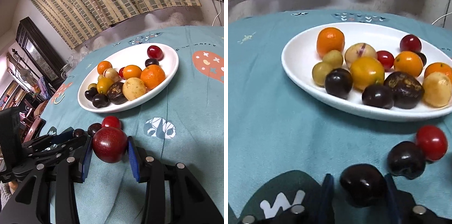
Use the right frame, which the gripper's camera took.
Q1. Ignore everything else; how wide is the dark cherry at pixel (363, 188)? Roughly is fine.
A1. 3 centimetres.

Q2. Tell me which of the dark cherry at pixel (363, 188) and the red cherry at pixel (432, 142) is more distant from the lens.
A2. The red cherry.

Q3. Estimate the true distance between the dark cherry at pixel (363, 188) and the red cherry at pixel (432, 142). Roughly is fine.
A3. 7 centimetres.

